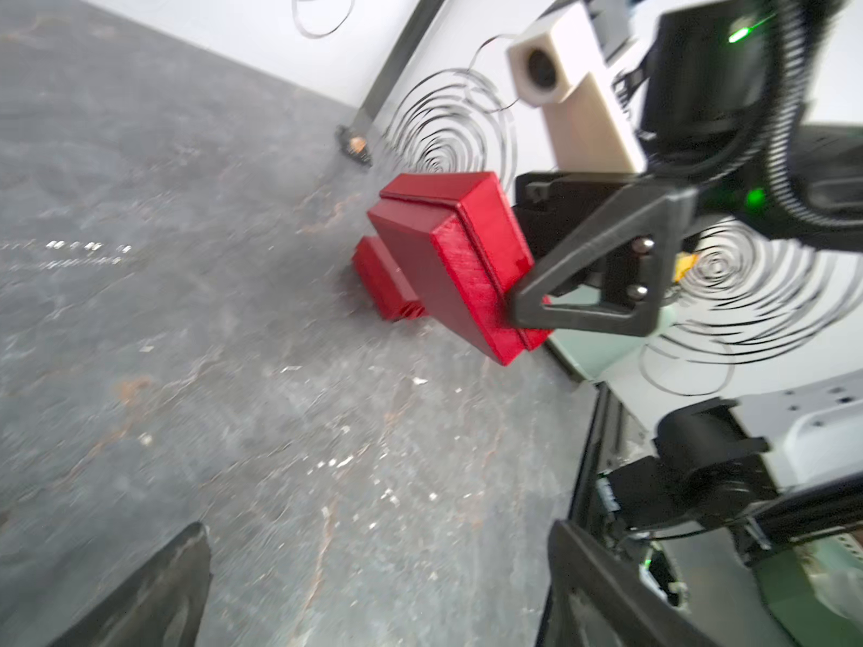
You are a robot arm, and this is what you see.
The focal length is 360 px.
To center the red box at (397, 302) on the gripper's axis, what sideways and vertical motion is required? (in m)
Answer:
0.020 meters right, then 0.054 meters down
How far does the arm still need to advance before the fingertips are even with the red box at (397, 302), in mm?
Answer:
about 267 millimeters
